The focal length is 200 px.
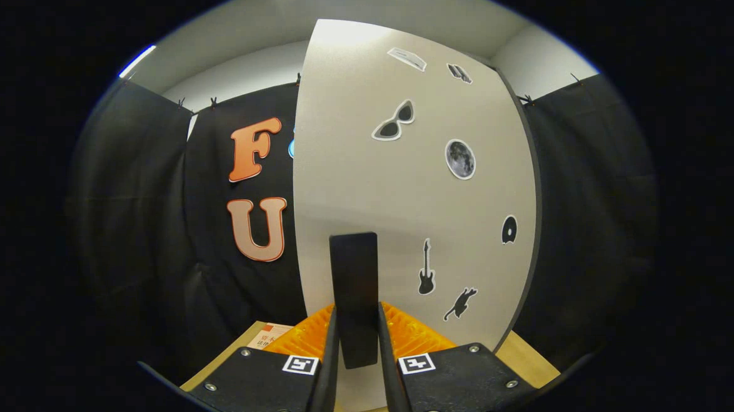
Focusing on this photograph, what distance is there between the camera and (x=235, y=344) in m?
0.45

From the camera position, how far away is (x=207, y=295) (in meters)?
0.68

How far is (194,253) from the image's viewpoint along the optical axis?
0.71 meters

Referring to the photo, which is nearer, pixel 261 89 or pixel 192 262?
pixel 192 262

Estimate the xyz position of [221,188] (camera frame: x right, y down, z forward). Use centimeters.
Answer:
(-66.1, -10.6, 76.1)

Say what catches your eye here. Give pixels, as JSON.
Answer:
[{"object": "dark handle", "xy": [354, 298]}, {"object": "pale cabinet door", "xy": [406, 192]}, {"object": "wooden desk", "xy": [527, 358]}]

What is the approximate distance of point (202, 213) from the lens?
0.75m

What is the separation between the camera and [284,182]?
75.3 cm

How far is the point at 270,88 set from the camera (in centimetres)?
81.3

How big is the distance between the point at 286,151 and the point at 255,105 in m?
0.41

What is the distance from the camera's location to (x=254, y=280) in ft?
2.42

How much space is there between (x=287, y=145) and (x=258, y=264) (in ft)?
1.93

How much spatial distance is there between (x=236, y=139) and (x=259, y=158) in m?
0.21

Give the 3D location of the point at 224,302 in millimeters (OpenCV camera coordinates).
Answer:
(-696, 528, 712)

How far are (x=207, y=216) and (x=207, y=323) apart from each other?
619mm

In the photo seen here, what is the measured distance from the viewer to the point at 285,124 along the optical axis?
784 millimetres
